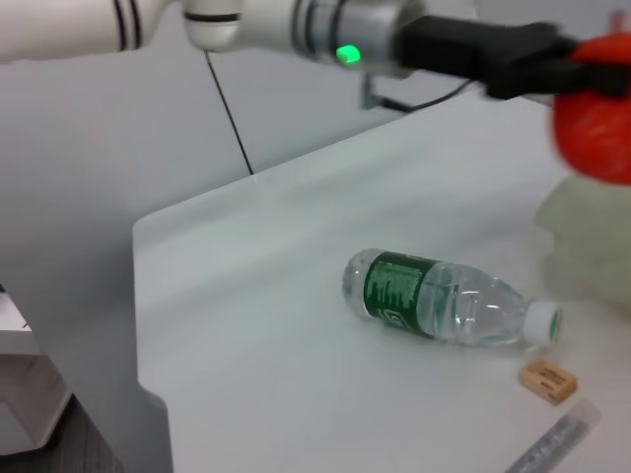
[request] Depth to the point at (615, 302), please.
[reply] about 46.9 cm
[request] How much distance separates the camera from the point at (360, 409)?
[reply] about 44.4 cm
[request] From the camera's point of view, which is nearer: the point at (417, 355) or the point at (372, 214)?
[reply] the point at (417, 355)
